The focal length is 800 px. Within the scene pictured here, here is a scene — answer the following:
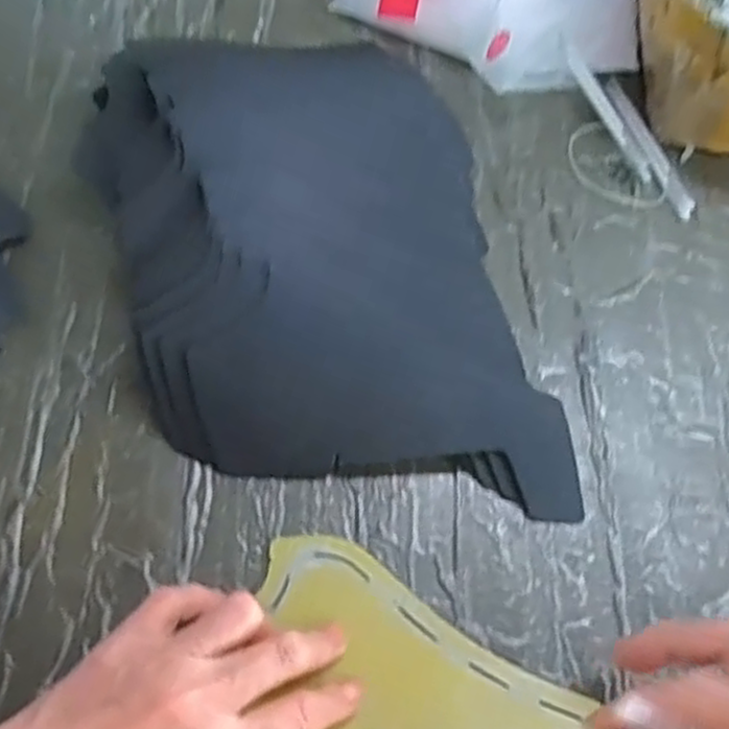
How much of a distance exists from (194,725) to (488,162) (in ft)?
1.17

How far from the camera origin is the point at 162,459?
39.2 centimetres

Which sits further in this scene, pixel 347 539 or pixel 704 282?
pixel 704 282

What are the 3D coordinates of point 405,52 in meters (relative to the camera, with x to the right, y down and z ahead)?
(0.027, -0.208, 0.527)

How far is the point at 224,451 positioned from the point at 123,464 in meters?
0.05

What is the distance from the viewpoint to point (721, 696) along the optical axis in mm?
286

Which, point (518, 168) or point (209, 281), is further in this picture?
point (518, 168)

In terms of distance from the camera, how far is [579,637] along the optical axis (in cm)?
36.8

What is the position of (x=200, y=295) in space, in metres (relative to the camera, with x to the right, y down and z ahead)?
(-0.080, -0.034, 0.386)

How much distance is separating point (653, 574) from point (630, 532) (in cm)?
2.2

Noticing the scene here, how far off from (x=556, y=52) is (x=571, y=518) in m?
0.30

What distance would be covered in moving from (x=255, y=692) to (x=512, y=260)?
27.3 centimetres

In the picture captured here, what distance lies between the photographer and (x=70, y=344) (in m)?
0.41

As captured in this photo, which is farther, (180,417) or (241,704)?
(180,417)

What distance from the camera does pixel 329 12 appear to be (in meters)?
0.54

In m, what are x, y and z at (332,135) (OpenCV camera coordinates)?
(-0.018, -0.129, 0.444)

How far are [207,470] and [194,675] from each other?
11.7 centimetres

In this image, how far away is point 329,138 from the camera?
17.36 inches

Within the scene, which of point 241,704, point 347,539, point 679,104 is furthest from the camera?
point 679,104

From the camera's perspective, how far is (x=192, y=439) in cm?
38.6

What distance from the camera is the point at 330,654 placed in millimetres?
339

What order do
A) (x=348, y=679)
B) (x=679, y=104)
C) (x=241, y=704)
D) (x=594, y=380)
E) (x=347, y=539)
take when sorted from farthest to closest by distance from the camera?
(x=679, y=104), (x=594, y=380), (x=347, y=539), (x=348, y=679), (x=241, y=704)

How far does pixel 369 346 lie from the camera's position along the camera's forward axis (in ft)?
1.31
